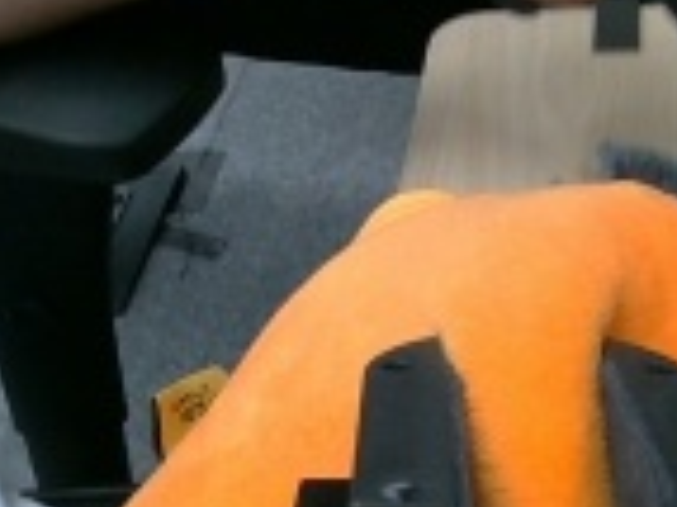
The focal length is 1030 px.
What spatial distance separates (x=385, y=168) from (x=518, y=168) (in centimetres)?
113.7

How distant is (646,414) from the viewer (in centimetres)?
8.6

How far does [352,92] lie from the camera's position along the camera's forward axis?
1.702 metres

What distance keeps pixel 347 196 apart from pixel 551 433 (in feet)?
4.636

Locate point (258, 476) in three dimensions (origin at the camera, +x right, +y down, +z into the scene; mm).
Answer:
(-8, 23, 104)

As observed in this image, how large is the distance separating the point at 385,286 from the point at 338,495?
0.157ft

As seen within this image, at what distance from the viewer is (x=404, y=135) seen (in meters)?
1.593

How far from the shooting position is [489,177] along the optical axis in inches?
15.90

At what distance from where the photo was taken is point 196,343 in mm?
1333

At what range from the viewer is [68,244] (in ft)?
1.545

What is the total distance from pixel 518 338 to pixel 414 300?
20 millimetres

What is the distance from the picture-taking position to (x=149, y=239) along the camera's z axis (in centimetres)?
148.3

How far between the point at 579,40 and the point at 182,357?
93.5 cm

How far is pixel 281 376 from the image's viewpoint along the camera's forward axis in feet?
0.406

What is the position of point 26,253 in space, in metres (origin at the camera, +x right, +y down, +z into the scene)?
(-0.139, 0.001, 0.475)

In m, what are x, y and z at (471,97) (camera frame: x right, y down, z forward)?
(0.058, -0.066, 0.445)

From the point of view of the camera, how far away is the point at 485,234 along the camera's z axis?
139 mm
